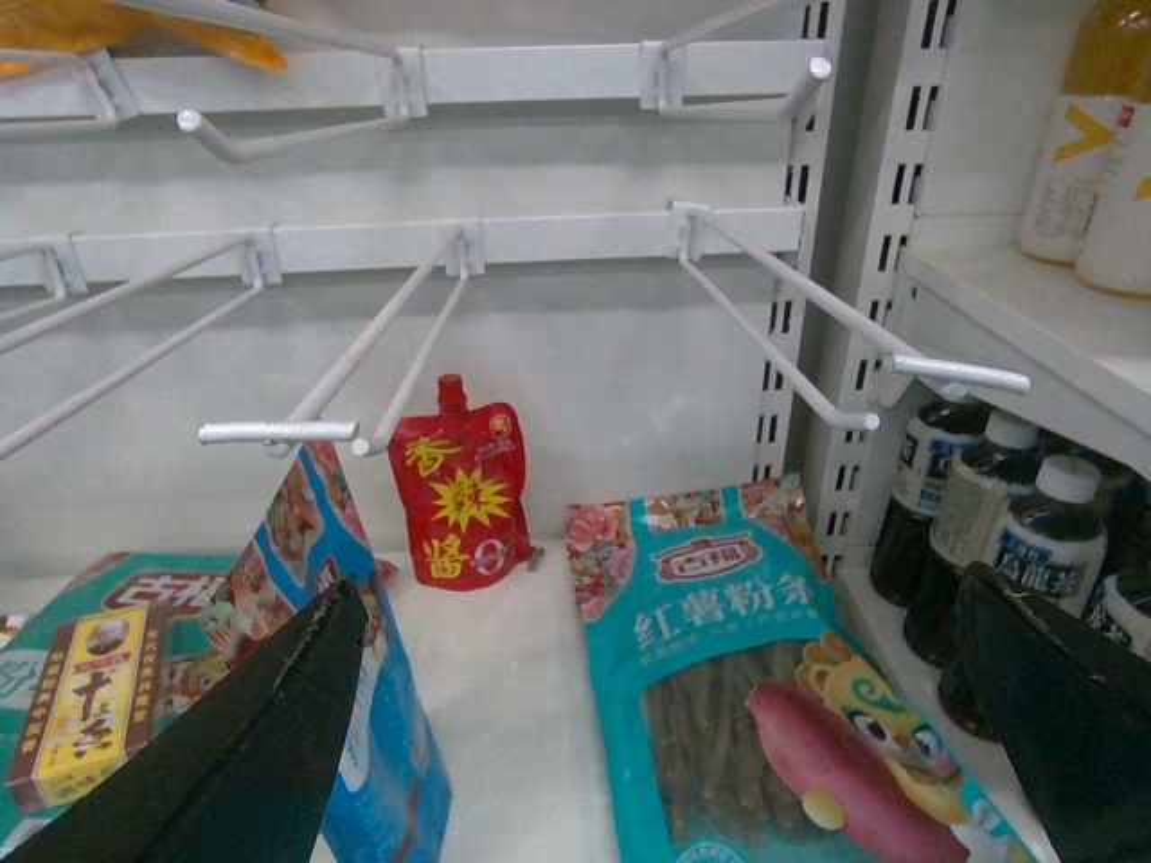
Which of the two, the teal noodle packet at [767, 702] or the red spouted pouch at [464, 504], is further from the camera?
the red spouted pouch
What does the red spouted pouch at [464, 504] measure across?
9.2 cm
